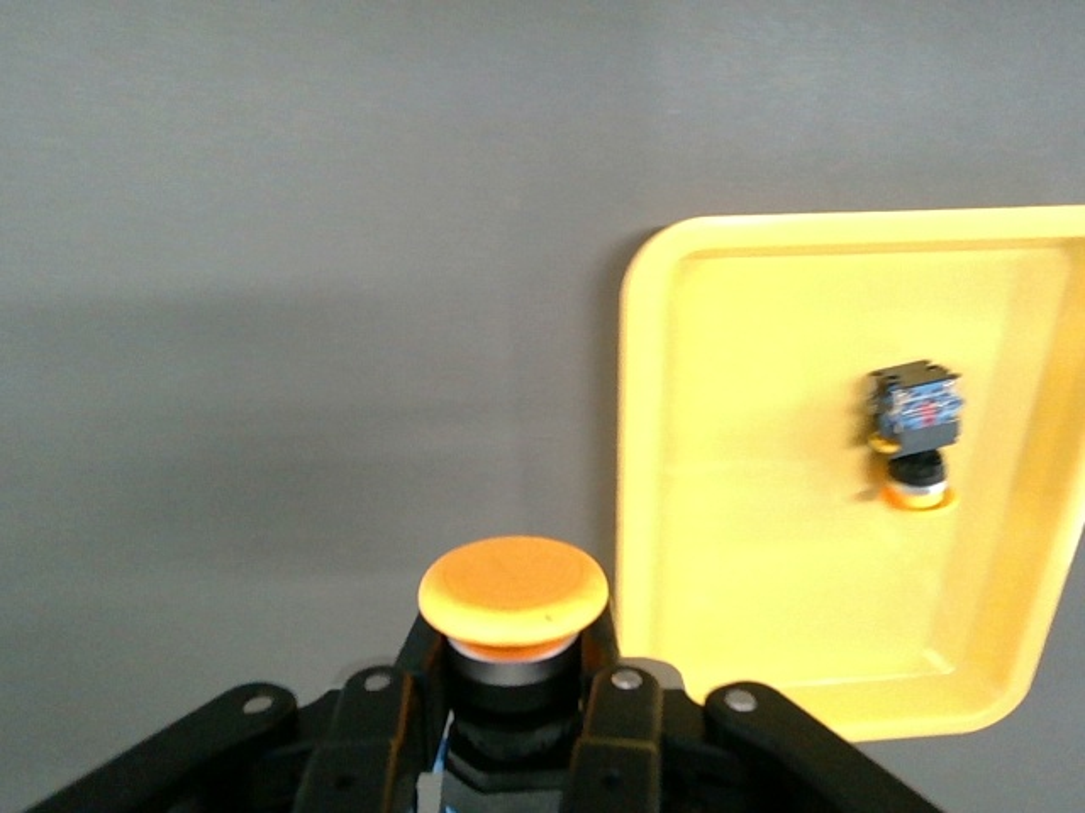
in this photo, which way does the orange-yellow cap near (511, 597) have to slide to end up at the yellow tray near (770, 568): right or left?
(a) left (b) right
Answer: b
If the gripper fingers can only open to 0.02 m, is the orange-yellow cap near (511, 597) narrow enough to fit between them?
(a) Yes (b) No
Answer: b
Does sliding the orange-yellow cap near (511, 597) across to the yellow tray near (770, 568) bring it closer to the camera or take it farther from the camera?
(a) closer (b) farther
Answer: b
